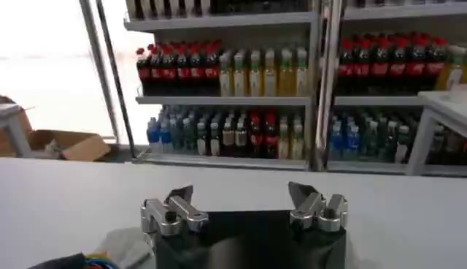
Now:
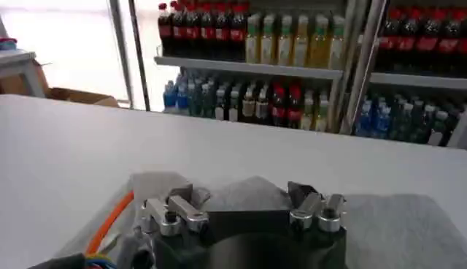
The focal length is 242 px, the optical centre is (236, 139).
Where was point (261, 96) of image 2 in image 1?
[239, 126]
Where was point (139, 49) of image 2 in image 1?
[119, 90]
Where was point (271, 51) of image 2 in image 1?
[243, 84]
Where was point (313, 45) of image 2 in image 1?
[281, 76]
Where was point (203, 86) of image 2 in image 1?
[184, 121]
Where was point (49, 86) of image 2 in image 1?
[33, 129]
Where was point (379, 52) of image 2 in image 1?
[340, 79]
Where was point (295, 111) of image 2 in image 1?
[272, 137]
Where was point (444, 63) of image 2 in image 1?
[397, 84]
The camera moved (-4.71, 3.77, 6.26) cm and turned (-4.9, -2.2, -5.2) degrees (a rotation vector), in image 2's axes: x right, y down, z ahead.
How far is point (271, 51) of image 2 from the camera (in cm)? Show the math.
Same point in image 1: (243, 84)
Lens distortion: small
With the camera's turn undone = (243, 84) rotated by (4.9, 2.2, 5.2) degrees = (259, 63)
Disparity in x = 259 − 271 = -12 px
Pixels from centre = 259 − 236 = 23 px
Depth = (focal length × move right − pixels from centre × move ahead) / disparity = (242 × (-4.71) − 23 × 6.26) / (-12) = (-1139.82 − 143.98) / (-12) = -1283.8 / (-12) = 107.0 cm
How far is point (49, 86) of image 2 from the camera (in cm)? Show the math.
Same point in image 1: (33, 129)
Lens distortion: small
With the camera's turn undone = (33, 129) rotated by (4.9, 2.2, 5.2) degrees = (49, 91)
Disparity in y = 91 − 86 = 5 px, too small to triangulate
Depth ≈ 235.0 cm
